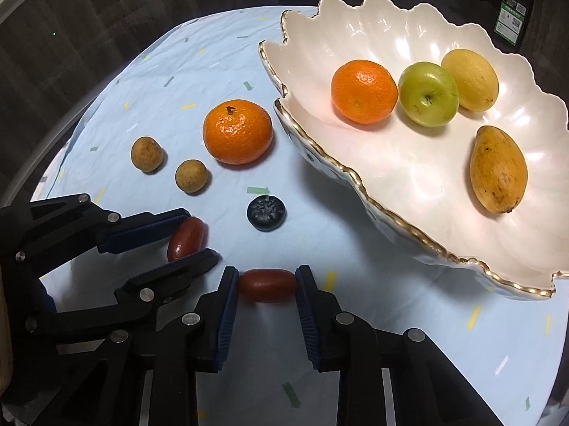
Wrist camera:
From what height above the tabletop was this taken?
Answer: The camera is at 13.1 cm.
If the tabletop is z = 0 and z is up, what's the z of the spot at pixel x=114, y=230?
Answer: Its height is 3.6 cm.
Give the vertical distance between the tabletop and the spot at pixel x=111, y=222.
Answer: Its height is 3.7 cm.
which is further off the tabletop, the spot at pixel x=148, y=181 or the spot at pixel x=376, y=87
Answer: It's the spot at pixel x=376, y=87.
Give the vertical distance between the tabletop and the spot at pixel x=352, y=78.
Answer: Its height is 4.2 cm.
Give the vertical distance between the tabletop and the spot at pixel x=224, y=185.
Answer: Its height is 0.0 cm.
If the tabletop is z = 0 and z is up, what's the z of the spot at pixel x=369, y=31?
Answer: Its height is 3.7 cm.
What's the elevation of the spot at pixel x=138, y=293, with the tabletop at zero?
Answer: It's 3.8 cm up.
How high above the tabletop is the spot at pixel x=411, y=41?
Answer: Its height is 3.2 cm.
